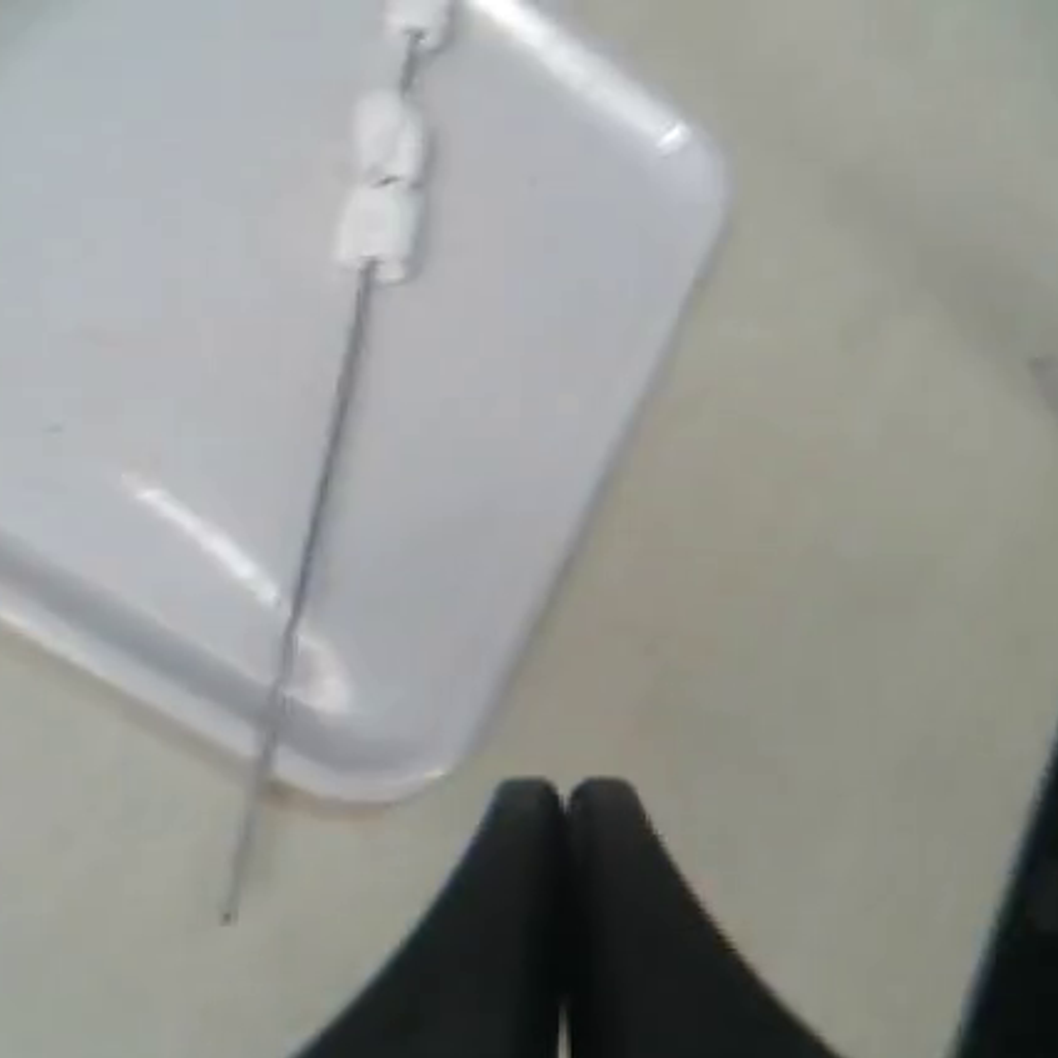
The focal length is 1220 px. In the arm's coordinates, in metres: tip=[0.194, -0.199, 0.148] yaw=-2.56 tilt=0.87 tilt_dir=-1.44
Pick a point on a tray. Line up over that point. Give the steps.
Tray: pixel (587, 276)
Going straight down, the gripper lands at: (196, 971)
Offset right in the picture ~ 0.103 m
Offset up in the picture ~ 0.216 m
Picture right, in the arm's axes = (cos(yaw), sin(yaw)) = (cos(-2.56), sin(-2.56)) = (-0.836, -0.549)
Picture up, in the arm's axes = (-sin(yaw), cos(yaw)) = (0.549, -0.836)
Move = offset right * picture right + offset up * picture up = 0.103 * (-0.836, -0.549) + 0.216 * (0.549, -0.836) = (0.032, -0.237) m
New position = tip + move = (0.194, -0.199) + (0.032, -0.237) = (0.226, -0.436) m
Distance to move = sqrt(0.032**2 + (-0.237)**2) = 0.239 m
Lined up to begin with (within 0.02 m)? 0.239 >= 0.02, so no
